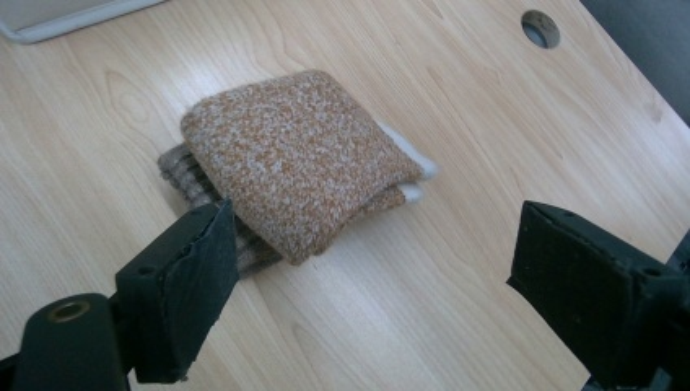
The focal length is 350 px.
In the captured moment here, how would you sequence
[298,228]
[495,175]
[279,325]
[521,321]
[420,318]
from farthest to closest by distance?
1. [495,175]
2. [521,321]
3. [420,318]
4. [279,325]
5. [298,228]

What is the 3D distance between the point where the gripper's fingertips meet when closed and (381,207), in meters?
0.084

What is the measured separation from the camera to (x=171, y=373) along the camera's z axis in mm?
66

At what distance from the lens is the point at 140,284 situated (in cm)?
6.0

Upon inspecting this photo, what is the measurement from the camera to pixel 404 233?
26.5cm

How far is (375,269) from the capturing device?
252 mm

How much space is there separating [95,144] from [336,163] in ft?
0.535

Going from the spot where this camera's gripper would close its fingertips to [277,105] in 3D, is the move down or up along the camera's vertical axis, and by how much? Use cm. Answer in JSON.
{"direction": "up", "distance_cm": 5.7}

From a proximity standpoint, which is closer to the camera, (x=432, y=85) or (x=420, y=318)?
(x=420, y=318)

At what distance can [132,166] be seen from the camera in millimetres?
229

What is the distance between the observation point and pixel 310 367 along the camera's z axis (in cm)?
22.3

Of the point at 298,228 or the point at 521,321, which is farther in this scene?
the point at 521,321

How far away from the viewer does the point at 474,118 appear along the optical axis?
0.314m

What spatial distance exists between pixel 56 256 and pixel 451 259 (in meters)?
0.259

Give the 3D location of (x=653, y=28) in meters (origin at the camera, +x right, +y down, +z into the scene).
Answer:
(0.384, -0.208, 0.436)

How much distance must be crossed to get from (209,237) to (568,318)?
82 mm

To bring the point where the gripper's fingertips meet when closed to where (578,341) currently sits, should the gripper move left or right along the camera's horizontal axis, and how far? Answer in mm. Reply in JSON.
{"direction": "right", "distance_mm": 41}

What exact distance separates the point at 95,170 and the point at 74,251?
0.052 meters

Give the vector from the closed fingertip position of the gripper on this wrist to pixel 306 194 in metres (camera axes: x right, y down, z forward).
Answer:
(-0.027, -0.009, 0.058)

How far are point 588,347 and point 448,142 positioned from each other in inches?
9.55

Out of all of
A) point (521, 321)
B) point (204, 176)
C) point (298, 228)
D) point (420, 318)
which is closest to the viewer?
point (298, 228)

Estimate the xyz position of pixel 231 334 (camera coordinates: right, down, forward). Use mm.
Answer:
(-69, 85, 217)

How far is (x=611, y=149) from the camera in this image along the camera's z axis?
34.9 cm

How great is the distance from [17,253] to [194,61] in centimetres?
16.4

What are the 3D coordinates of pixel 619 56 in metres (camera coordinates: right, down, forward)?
(0.310, -0.158, 0.394)

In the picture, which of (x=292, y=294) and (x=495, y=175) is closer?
(x=292, y=294)

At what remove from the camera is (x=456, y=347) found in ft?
0.826
